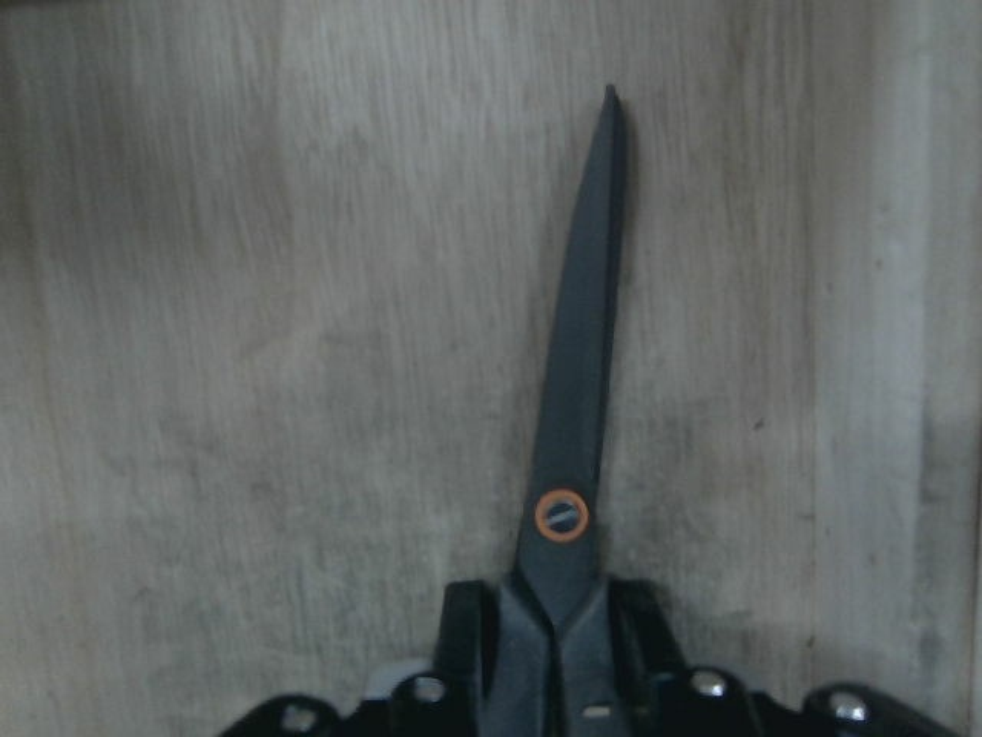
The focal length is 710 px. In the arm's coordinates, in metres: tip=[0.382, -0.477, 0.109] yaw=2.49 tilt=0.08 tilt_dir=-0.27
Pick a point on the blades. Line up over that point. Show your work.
Blades: at (583, 370)
Where the gripper would land: (547, 627)
Error right in the picture: about 0.008 m
Error up in the picture: about 0.060 m
Picture right, in the arm's axes = (cos(yaw), sin(yaw)) = (cos(2.49), sin(2.49)) = (-0.795, 0.606)
Picture up, in the arm's axes = (-sin(yaw), cos(yaw)) = (-0.606, -0.795)
Move = error right * picture right + error up * picture up = 0.008 * (-0.795, 0.606) + 0.060 * (-0.606, -0.795) = (-0.043, -0.043) m
Goal = tip + move = (0.382, -0.477) + (-0.043, -0.043) = (0.339, -0.520) m
Length of the move = sqrt((-0.043)^2 + (-0.043)^2) = 0.061 m
Lined up already (within 0.02 m)? 0.061 >= 0.02, so no
